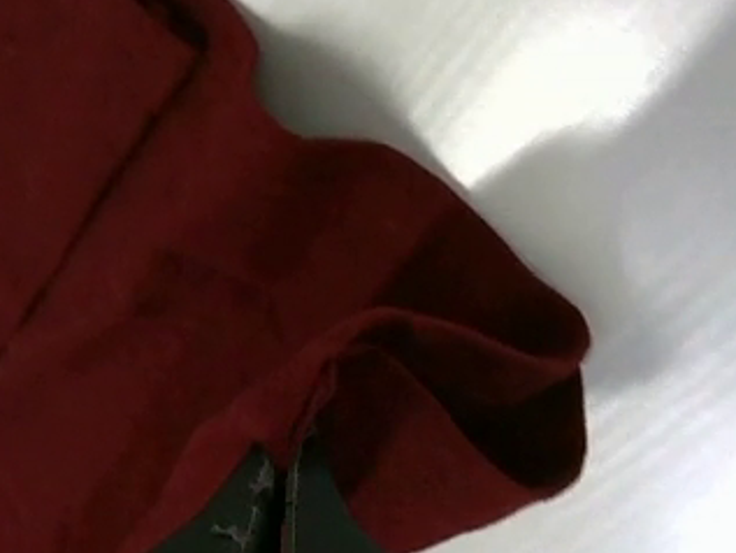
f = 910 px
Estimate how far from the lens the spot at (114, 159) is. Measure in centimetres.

23.9 cm

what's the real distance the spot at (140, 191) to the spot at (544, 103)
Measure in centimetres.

10.9 cm

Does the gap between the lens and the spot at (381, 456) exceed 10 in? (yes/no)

No

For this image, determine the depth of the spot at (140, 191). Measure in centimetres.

24.1 cm

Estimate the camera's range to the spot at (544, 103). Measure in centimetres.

19.1 cm

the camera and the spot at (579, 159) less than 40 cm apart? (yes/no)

Yes

